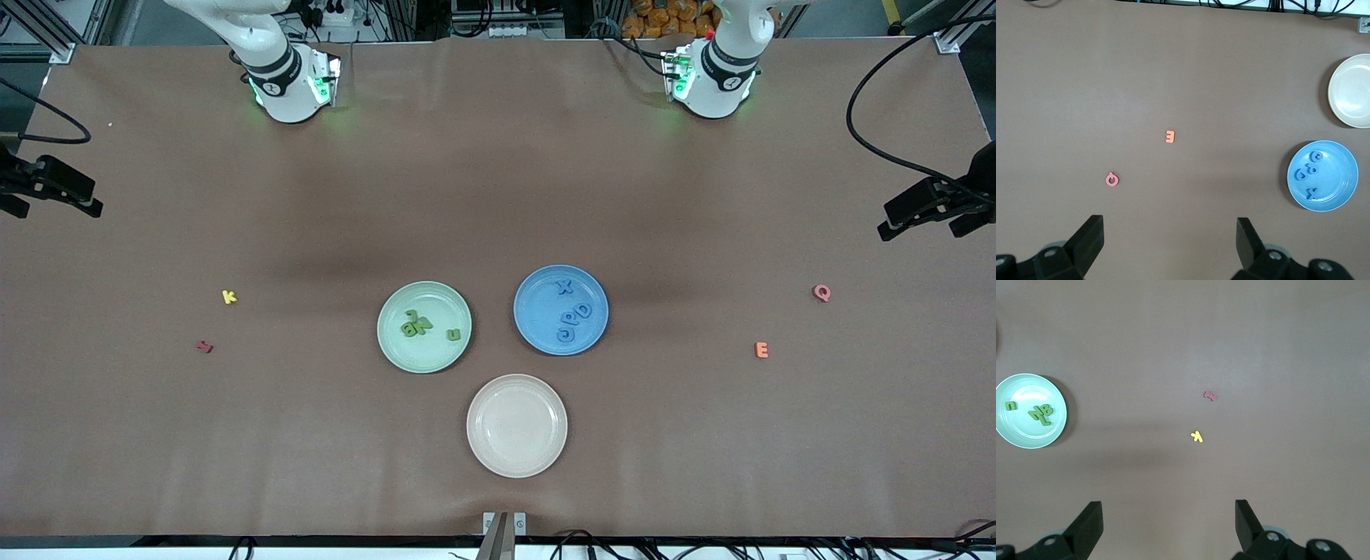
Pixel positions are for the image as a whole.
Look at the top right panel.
- the blue plate @ (1342, 175) measured width: 20 cm
